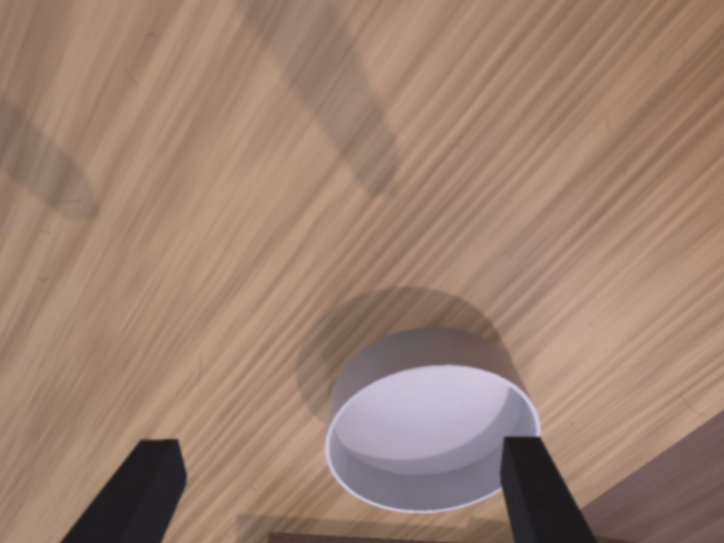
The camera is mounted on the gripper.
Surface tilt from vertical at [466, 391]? 90 degrees
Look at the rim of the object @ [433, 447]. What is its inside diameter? 6.4 cm
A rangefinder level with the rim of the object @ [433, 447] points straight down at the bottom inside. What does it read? 1.4 cm
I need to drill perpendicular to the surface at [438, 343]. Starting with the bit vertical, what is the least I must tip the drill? 86 degrees
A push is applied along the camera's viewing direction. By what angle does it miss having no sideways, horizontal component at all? 31 degrees
